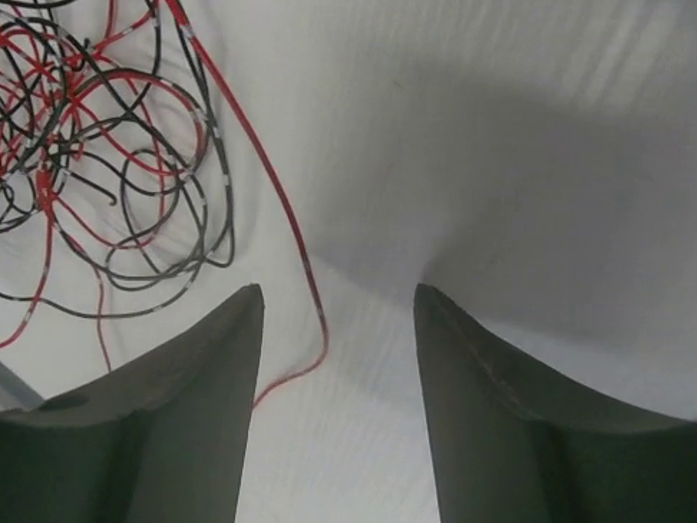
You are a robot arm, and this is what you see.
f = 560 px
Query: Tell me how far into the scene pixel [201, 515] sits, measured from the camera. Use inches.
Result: About 3.5in.
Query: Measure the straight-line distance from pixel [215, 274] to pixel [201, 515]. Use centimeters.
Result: About 12.4cm.
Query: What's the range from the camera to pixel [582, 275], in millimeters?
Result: About 140mm.
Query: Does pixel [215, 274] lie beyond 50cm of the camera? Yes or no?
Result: No.
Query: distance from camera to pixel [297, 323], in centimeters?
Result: About 19.4cm.
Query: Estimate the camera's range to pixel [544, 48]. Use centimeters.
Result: About 12.5cm.
